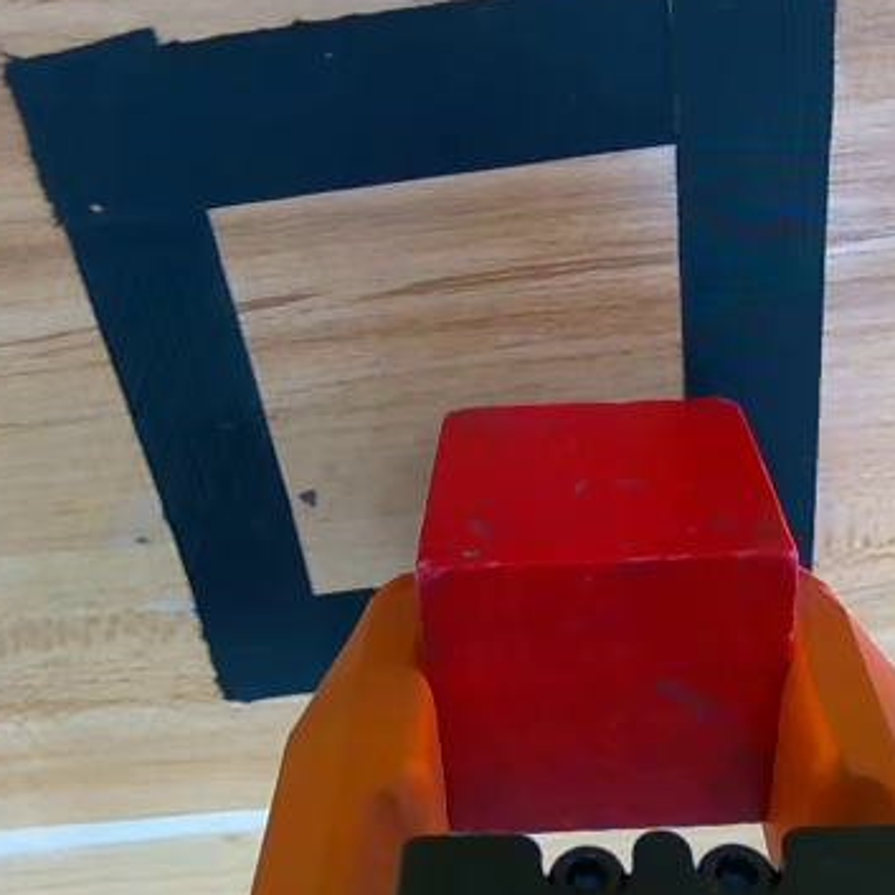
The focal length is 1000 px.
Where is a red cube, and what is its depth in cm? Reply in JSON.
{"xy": [604, 559], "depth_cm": 10.4}
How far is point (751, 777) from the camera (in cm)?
12.1
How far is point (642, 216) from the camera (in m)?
0.133
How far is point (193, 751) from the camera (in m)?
0.182
